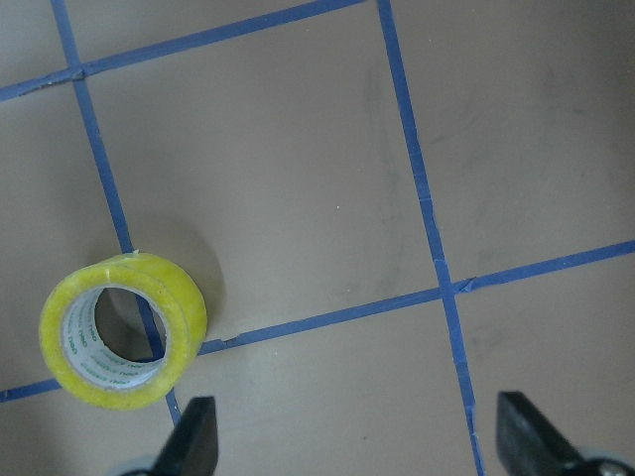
How far do I need to slide sideways to line up with the tape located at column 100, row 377 in cm?
left 18.2 cm
Measured only along the gripper's pointing direction, how far away from the fingertips is the tape in cm?
18.9 cm
